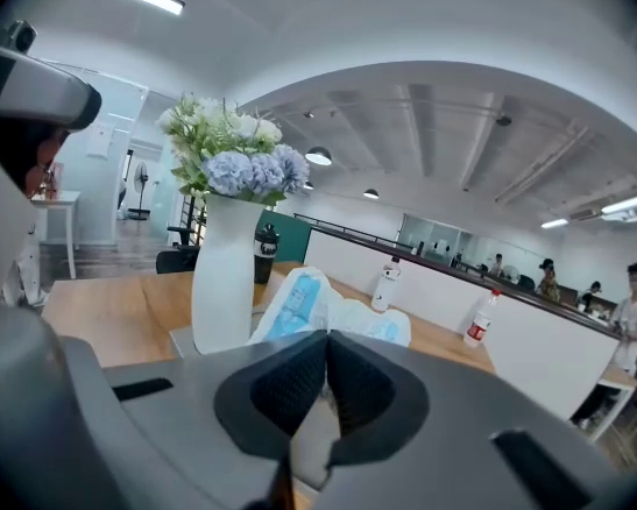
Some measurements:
what depth is the spot at x=239, y=278 at
[A] 348 millimeters
[B] 224 millimeters
Answer: B
what depth is the white vase near x=224, y=269 at
[A] 212 millimeters
[B] 847 millimeters
[C] 424 millimeters
Answer: A
what depth is the spot at x=226, y=257 at
[A] 57 millimeters
[B] 212 millimeters
[C] 110 millimeters
Answer: B
what depth is the spot at x=273, y=218 at
[A] 1245 millimeters
[B] 585 millimeters
[C] 275 millimeters
Answer: A
what depth is the spot at x=405, y=108 at
[A] 2540 millimeters
[B] 1586 millimeters
Answer: A
what depth is the spot at x=319, y=246 at
[A] 4097 millimeters
[B] 1964 millimeters
[C] 942 millimeters
[D] 8548 millimeters
Answer: C
Tell me how far into the scene the spot at x=321, y=137 sits, measured from the camera.
[A] 7076 millimeters
[B] 4525 millimeters
[C] 2894 millimeters
Answer: B
what is distance of the spot at x=460, y=121 to the camera
[A] 2193 millimeters
[B] 3975 millimeters
[C] 667 millimeters
[D] 1210 millimeters
Answer: A
